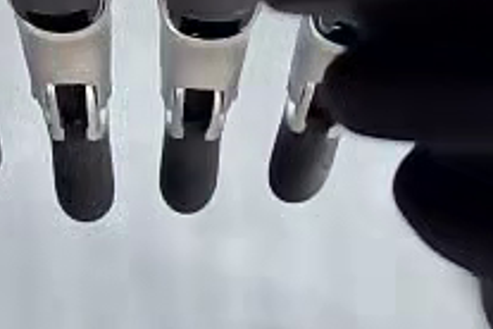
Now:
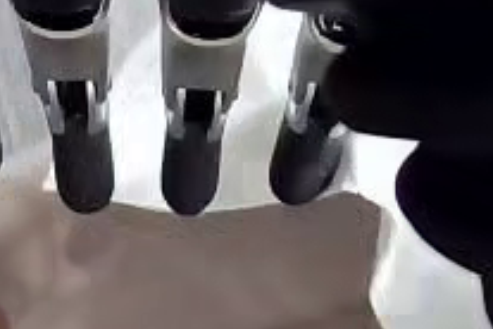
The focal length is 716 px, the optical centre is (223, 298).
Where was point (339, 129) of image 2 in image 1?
on the gripper
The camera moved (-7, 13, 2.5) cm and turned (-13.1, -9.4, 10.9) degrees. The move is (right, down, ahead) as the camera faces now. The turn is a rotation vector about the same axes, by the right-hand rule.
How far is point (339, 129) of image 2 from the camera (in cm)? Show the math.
In image 1: it moves with the camera, so can't triangulate
Depth ≈ 16.2 cm
